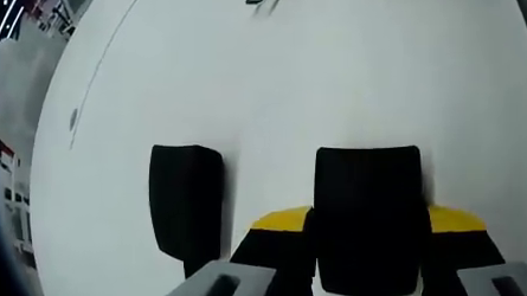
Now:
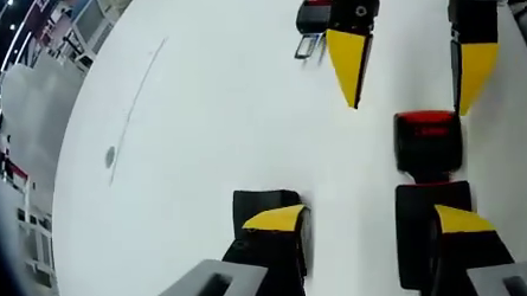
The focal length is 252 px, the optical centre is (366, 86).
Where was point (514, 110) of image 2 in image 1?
[496, 76]
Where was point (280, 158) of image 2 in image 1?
[211, 113]
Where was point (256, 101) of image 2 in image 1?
[201, 52]
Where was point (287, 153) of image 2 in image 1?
[219, 108]
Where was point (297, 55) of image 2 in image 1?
[250, 0]
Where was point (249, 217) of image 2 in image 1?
[164, 176]
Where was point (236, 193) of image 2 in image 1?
[154, 147]
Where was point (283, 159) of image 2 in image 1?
[215, 115]
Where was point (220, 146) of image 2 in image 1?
[161, 100]
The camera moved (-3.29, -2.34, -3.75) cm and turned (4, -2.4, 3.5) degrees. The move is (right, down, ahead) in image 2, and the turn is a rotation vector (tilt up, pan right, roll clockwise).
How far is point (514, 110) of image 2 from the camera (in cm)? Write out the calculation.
Match in image 1: (496, 76)
Lens distortion: too large to triangulate
Depth by eye ≈ 19.3 cm
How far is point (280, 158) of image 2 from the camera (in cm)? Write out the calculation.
Match in image 1: (211, 113)
Lens distortion: too large to triangulate
Depth by eye ≈ 20.4 cm
